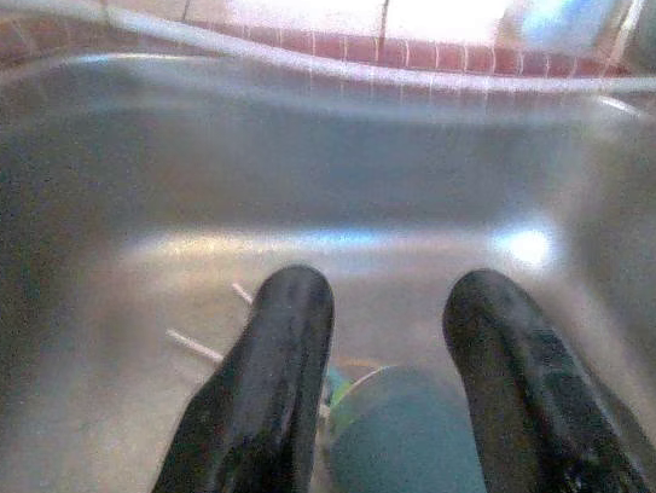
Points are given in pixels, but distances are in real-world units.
Find the distance between the spot at pixel (80,491) and the spot at pixel (342,30). -> 10.8 inches.
distance from camera to the spot at pixel (639,160)? -> 11.6 inches.
checking depth order, the spot at pixel (80,491) or the spot at pixel (342,30) nearer the camera? -> The spot at pixel (80,491).
